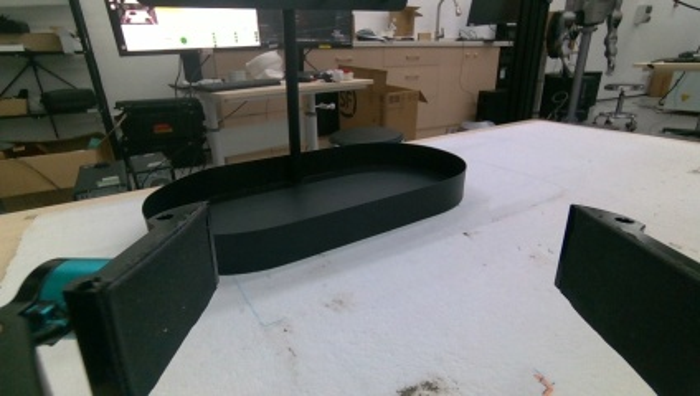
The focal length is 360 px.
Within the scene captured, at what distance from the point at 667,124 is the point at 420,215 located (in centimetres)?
489.5

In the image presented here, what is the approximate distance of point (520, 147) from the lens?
20.56 inches

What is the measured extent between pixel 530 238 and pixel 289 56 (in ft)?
0.86

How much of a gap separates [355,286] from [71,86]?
311.2 cm

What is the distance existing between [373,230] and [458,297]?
3.50 inches

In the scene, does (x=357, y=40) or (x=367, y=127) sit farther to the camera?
(x=357, y=40)

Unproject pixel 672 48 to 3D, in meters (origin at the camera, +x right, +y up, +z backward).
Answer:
(3.333, 1.545, -3.683)

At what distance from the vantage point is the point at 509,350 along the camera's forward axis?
0.17 metres

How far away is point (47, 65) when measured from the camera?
7.865 ft

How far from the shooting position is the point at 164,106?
238.5cm

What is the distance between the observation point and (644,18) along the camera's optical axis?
3.77 m

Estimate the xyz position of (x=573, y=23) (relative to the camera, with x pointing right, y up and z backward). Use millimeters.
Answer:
(1901, 1483, -3022)

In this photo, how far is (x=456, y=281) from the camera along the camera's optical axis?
22.6cm

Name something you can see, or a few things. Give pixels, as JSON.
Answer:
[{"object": "black tray", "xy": [331, 205]}]

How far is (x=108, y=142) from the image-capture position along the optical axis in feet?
7.55

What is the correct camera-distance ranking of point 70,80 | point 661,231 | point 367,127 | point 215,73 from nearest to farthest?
point 661,231, point 367,127, point 215,73, point 70,80

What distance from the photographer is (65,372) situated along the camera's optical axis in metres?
0.17

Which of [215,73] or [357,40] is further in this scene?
[357,40]
